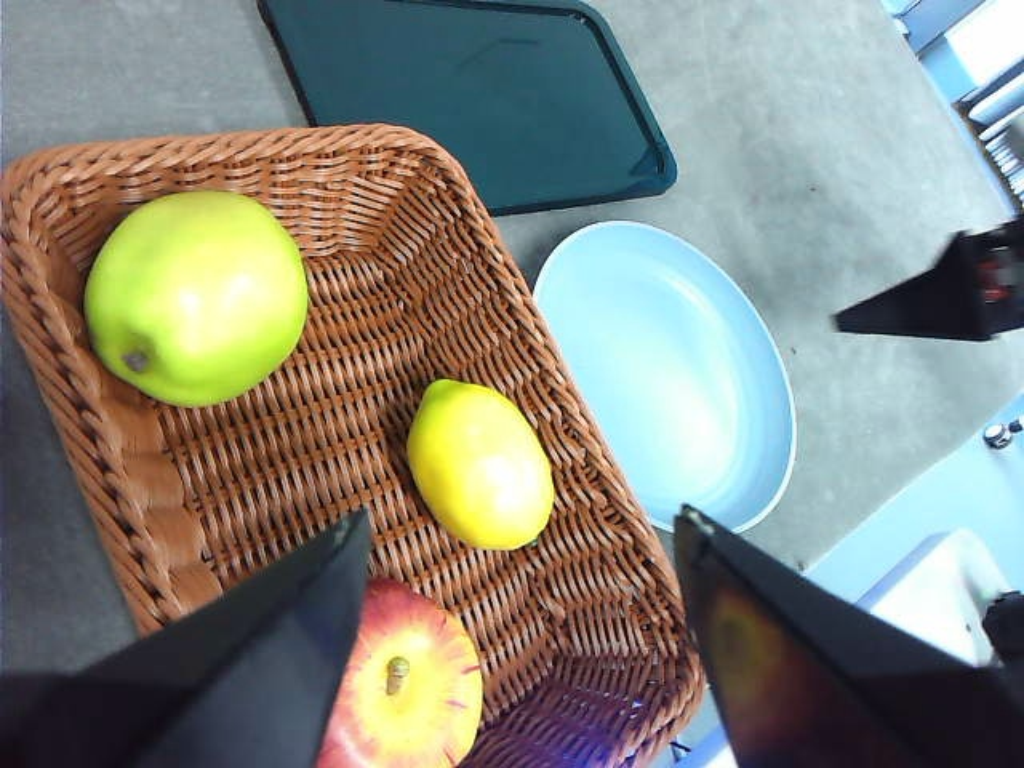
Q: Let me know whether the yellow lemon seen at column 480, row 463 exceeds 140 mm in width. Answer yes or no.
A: no
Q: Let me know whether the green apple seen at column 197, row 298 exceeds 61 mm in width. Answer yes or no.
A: yes
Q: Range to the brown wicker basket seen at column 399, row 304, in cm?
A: 37.2 cm
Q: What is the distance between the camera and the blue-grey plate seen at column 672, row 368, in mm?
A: 468 mm
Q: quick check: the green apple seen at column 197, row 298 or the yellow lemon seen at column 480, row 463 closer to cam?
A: the green apple
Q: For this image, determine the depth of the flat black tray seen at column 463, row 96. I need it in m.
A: 0.464 m
